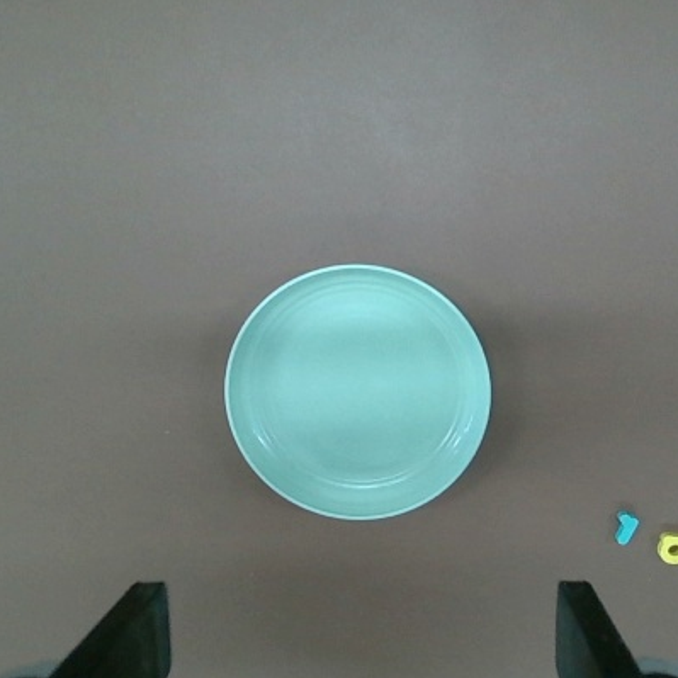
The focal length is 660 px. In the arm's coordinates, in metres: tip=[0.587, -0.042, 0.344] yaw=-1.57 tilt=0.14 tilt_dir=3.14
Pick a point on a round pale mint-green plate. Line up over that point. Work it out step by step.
Round pale mint-green plate: pixel (357, 386)
Going straight down, the gripper lands at: (392, 325)
Gap right in the picture ≈ -0.028 m
Gap up in the picture ≈ -0.048 m
Picture right, in the arm's axes = (cos(yaw), sin(yaw)) = (cos(-1.57), sin(-1.57)) = (0.001, -1.000)
Picture up, in the arm's axes = (-sin(yaw), cos(yaw)) = (1.000, 0.001)
Move = gap right * picture right + gap up * picture up = -0.028 * (0.001, -1.000) + (-0.048) * (1.000, 0.001) = (-0.048, 0.028) m
New position = tip + move = (0.587, -0.042) + (-0.048, 0.028) = (0.539, -0.014) m
Distance to move = sqrt((-0.048)^2 + 0.028^2) = 0.056 m
Lined up to begin with (within 0.02 m)? 0.056 >= 0.02, so no
